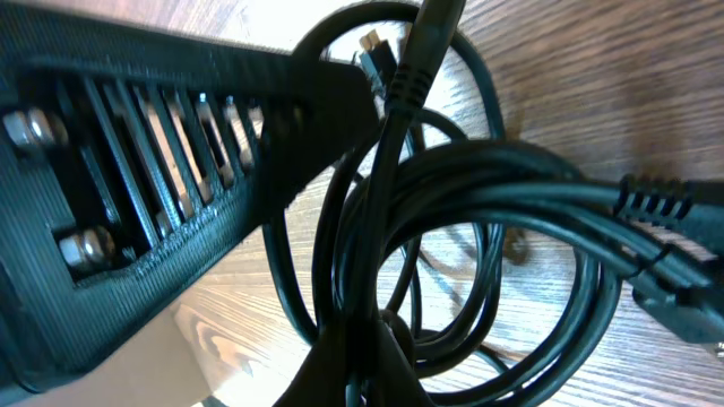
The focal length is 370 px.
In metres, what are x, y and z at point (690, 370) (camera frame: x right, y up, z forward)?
(0.120, -0.061, 0.131)

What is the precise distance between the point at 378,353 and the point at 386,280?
157 millimetres

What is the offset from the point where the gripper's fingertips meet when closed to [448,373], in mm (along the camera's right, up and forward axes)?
(55, -69, 126)

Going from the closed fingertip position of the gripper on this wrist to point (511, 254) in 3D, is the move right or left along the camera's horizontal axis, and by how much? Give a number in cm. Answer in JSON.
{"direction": "right", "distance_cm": 6.8}

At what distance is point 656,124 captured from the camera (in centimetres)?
11.2

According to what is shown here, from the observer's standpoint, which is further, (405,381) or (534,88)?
(534,88)

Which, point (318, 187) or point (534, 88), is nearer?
point (534, 88)

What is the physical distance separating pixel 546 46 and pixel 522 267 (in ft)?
0.296

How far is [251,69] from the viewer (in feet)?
0.244

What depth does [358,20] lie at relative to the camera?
9.5cm

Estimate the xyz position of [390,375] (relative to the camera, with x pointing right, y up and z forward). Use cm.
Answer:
(0.6, -3.0, 6.4)

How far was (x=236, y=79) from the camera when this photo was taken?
0.239ft

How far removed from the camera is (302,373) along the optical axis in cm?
6.5

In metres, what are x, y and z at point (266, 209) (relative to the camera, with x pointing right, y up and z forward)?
(-0.019, -0.002, 0.077)

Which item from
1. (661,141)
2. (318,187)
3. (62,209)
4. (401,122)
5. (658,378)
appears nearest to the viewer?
(62,209)

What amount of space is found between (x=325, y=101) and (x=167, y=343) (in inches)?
31.70

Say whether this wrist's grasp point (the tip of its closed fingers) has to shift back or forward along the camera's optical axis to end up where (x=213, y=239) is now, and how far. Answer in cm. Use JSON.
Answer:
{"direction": "back", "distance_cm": 2.4}

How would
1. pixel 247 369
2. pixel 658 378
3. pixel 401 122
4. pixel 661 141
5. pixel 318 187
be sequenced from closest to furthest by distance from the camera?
pixel 401 122 → pixel 661 141 → pixel 658 378 → pixel 318 187 → pixel 247 369

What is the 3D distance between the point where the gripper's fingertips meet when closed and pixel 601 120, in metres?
0.106

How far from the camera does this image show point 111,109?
0.067m

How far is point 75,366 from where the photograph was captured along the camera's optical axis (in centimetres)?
5.9

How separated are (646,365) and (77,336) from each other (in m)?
0.183

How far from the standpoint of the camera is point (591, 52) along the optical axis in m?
0.116

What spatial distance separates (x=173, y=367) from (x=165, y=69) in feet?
2.706

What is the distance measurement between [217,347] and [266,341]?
21.6 centimetres

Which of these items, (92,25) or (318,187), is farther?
(318,187)

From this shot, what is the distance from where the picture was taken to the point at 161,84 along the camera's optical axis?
0.068m
